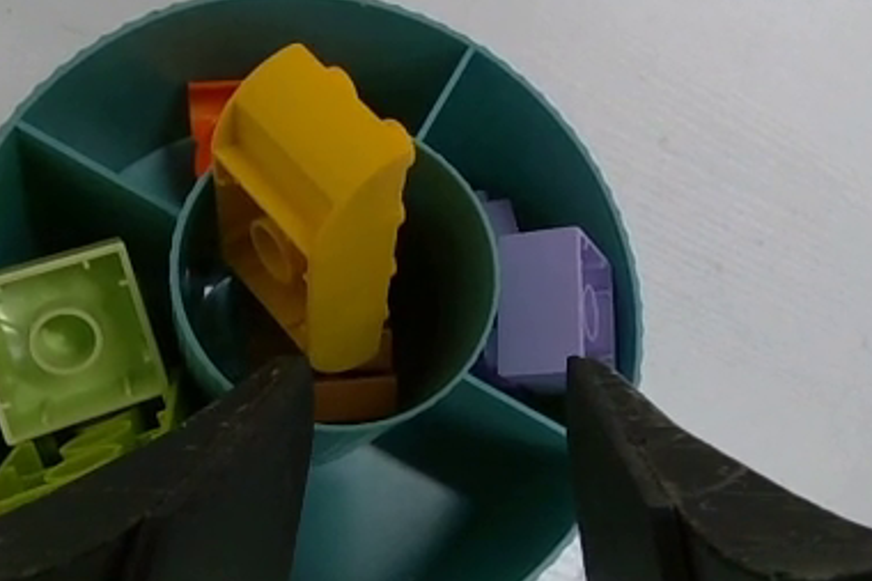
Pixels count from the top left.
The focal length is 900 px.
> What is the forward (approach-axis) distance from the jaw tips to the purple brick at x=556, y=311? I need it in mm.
33 mm
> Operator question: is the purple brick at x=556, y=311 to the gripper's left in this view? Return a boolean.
false
